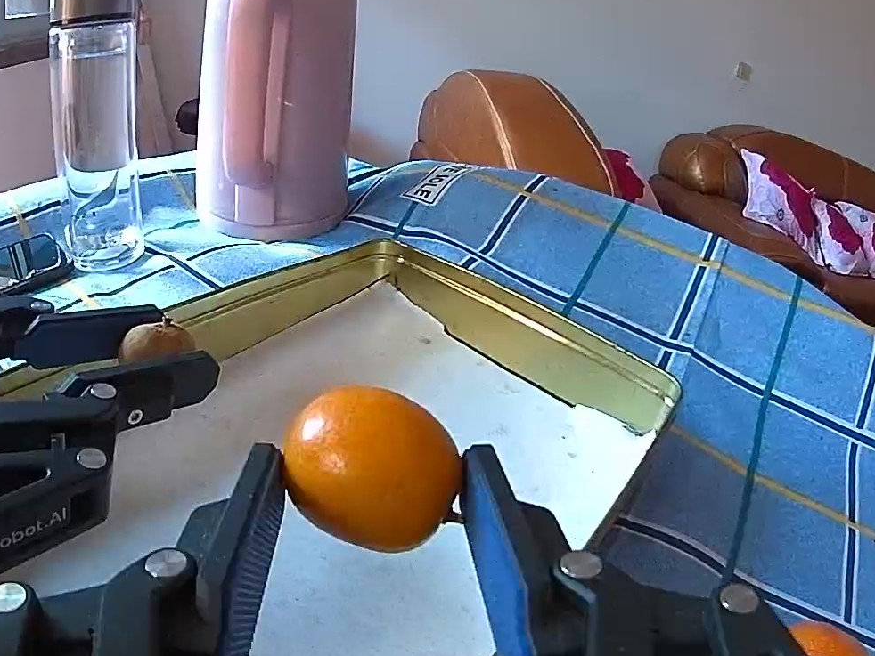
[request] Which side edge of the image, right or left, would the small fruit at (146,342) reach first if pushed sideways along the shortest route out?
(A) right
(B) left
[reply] (B)
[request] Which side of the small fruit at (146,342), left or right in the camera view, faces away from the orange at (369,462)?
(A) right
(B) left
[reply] (B)
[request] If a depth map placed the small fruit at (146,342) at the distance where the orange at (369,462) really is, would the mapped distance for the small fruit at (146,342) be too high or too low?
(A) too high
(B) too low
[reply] (B)
